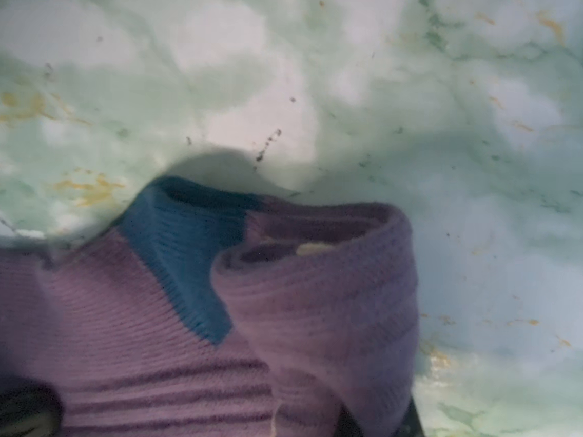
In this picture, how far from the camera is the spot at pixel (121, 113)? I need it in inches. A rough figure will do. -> 5 in
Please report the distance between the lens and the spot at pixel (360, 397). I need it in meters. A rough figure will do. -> 0.07 m
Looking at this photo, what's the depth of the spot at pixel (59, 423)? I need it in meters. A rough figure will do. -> 0.15 m
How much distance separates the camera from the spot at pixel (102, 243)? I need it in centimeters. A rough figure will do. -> 13 cm
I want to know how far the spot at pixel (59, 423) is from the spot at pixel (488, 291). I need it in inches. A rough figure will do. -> 6 in
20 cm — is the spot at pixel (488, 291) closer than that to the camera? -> yes
